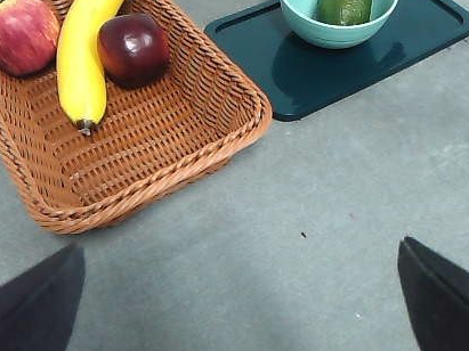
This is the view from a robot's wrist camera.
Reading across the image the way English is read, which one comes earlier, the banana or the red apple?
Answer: The red apple
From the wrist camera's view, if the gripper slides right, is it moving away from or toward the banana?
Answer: Away from
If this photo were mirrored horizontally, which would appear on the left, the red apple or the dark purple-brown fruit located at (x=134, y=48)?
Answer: The dark purple-brown fruit
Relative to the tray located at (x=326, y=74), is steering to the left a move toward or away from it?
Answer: Away from
